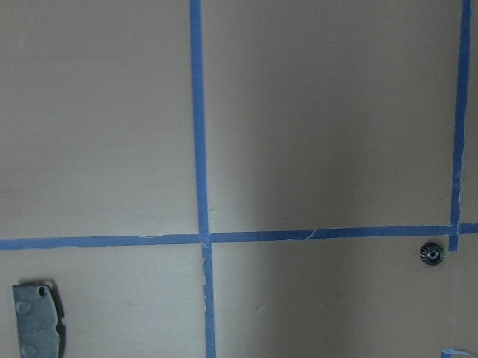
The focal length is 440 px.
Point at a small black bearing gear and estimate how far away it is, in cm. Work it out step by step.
Location: (432, 252)
Endpoints: (420, 254), (443, 254)
Size in pixels = 443 - 420 = 23 px
Actual size ~ 2.2 cm
Depth = focal length * actual size / size in pixels = 440 * 2.2 / 23 = 42.1 cm
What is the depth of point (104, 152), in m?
0.41
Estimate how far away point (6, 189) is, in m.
0.42
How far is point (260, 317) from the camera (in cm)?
44.1
